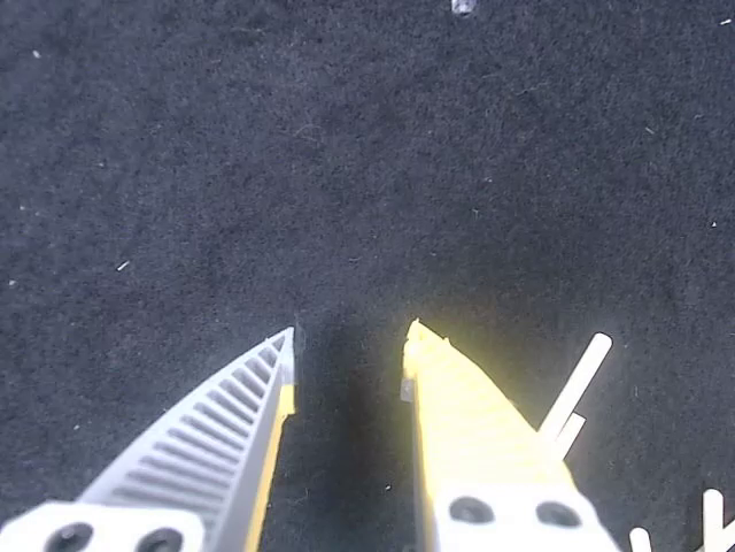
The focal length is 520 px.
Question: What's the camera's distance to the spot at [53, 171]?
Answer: Somewhere near 12.8 centimetres.

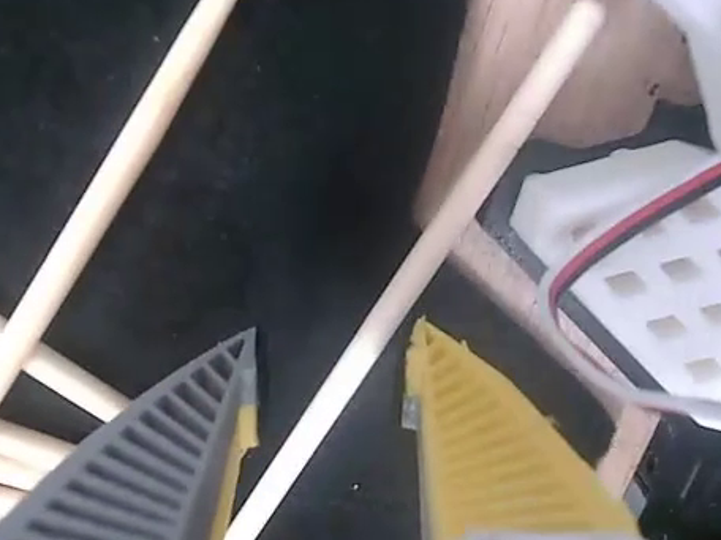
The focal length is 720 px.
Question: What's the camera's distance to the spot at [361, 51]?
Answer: Somewhere near 12.0 centimetres.

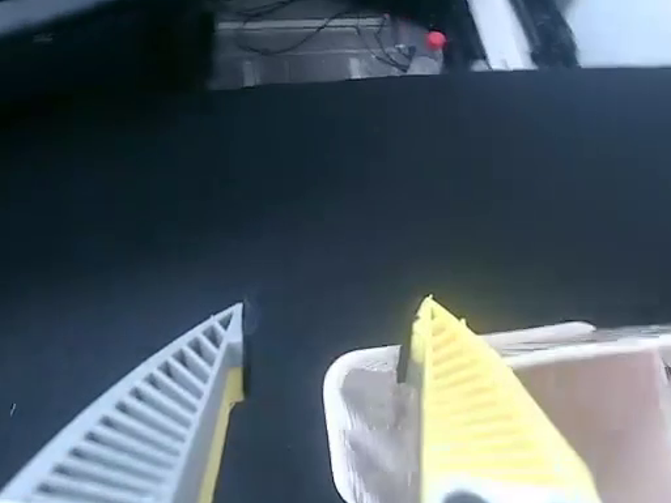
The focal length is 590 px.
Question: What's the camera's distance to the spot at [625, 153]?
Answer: Somewhere near 38.4 centimetres.

